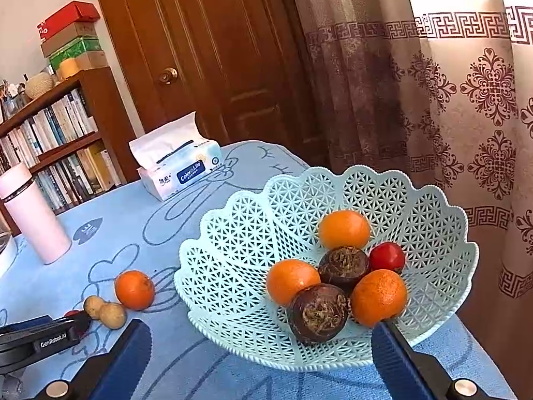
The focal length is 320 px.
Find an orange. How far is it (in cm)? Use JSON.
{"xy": [381, 295], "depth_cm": 18.3}
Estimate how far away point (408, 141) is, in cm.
82.0
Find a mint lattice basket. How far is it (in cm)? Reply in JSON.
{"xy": [266, 227], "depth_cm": 29.9}
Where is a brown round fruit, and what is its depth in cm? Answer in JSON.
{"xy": [317, 311], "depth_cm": 19.0}
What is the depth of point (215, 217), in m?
0.277
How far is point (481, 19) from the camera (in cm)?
35.1
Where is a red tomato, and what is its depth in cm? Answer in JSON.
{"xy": [386, 255], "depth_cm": 22.8}
